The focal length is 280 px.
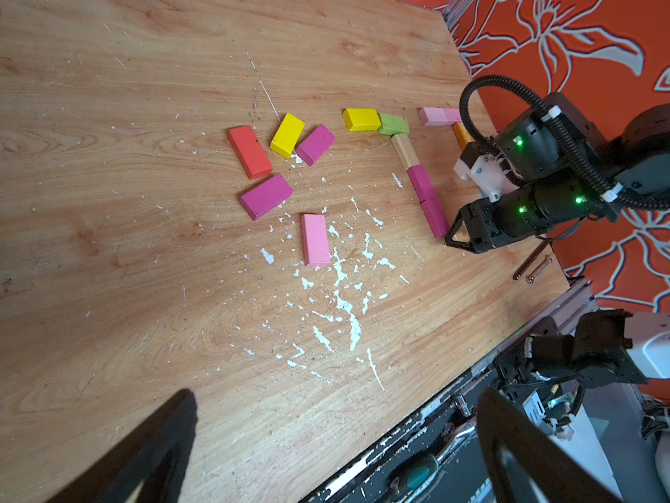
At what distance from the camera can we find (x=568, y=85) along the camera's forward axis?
0.601 metres

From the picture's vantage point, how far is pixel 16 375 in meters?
0.216

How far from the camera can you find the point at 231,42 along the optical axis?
1.271ft

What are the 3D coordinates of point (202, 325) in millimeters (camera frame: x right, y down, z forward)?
(-131, 67, 280)

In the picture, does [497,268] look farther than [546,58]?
No

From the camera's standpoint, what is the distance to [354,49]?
507 millimetres

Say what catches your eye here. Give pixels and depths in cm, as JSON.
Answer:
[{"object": "green block", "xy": [392, 124], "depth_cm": 47.5}, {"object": "bare wood block", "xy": [404, 150], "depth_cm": 47.4}, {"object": "yellow block", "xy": [360, 118], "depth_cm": 44.1}]

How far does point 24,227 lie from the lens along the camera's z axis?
23.9cm

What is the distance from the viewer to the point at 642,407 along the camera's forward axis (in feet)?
2.001

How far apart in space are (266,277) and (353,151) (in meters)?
0.234

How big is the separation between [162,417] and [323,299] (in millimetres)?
266

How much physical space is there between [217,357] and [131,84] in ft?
0.974

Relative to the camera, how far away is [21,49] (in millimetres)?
272

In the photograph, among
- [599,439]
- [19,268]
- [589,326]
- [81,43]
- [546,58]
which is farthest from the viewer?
[546,58]

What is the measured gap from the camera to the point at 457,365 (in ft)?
1.342

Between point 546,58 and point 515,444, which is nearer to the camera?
point 515,444

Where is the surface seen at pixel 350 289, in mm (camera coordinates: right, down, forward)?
(20, 46, 365)

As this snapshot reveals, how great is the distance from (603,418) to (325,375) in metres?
0.581
